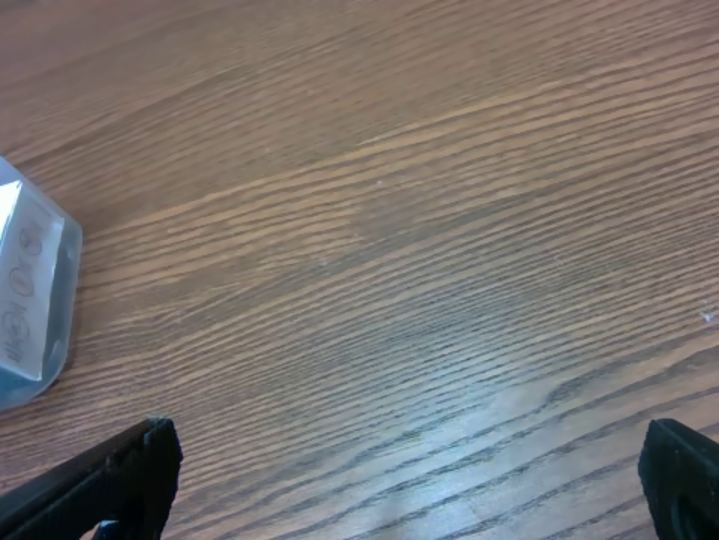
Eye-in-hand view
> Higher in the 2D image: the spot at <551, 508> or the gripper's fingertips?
The gripper's fingertips
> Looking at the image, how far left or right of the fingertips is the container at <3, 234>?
Left: 19.2 cm
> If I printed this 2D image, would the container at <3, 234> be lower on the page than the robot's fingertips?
No
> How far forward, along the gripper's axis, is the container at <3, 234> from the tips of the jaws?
14.3 cm
